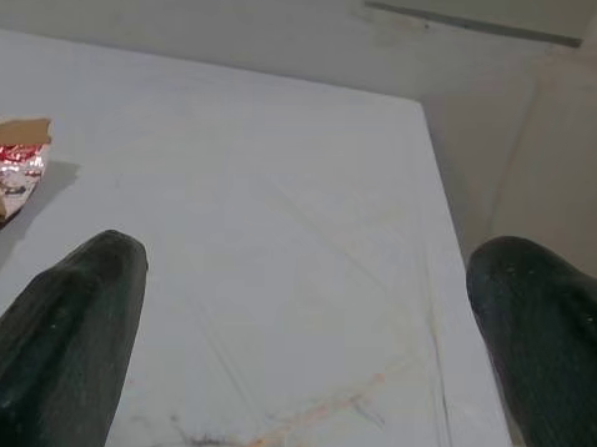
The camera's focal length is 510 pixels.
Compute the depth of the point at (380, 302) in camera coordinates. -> About 29.5 cm.
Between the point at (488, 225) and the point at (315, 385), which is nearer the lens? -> The point at (315, 385).
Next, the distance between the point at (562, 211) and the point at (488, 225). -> About 12.3 cm.
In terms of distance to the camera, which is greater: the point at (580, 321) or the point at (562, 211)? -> The point at (562, 211).
